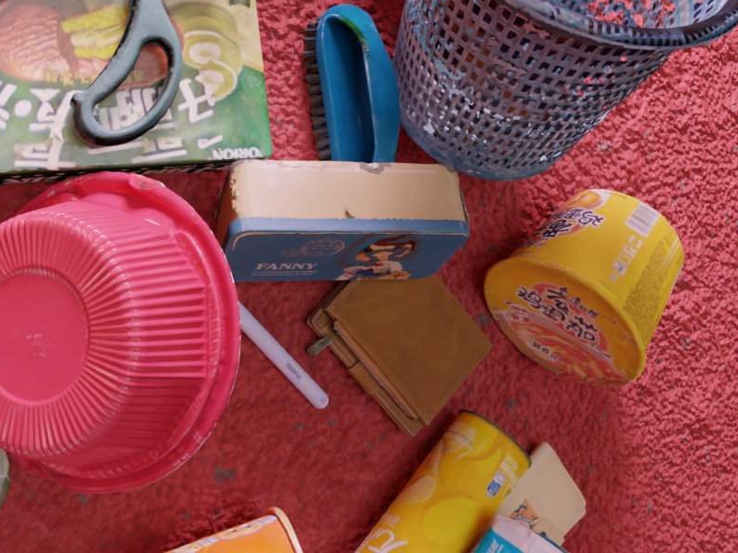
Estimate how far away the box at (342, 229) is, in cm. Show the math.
Edges: (216, 221), (469, 221)
Real size across the line of sight ≈ 17.6 cm
Size in pixels = 469 − 216 = 253 px
Focal length ≈ 860 px
Depth = focal length × real size ÷ size in pixels = 860 × 17.6 ÷ 253 = 59.8 cm
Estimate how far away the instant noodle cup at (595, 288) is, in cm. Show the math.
Edges: (618, 191), (550, 370)
Real size across the line of sight ≈ 15.5 cm
Size in pixels = √((618 − 550)² + (370 − 191)²) = 191 px
Depth = focal length × real size ÷ size in pixels = 860 × 15.5 ÷ 191 = 69.8 cm
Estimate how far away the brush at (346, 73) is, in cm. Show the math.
Edges: (342, 4), (364, 162)
Real size across the line of sight ≈ 11.8 cm
Size in pixels = √((364 − 342)² + (162 − 4)²) = 160 px
Depth = focal length × real size ÷ size in pixels = 860 × 11.8 ÷ 160 = 63.4 cm
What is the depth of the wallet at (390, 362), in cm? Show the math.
Edges: (335, 285), (459, 387)
Real size across the line of sight ≈ 12.4 cm
Size in pixels = √((459 − 335)² + (387 − 285)²) = 161 px
Depth = focal length × real size ÷ size in pixels = 860 × 12.4 ÷ 161 = 66.2 cm
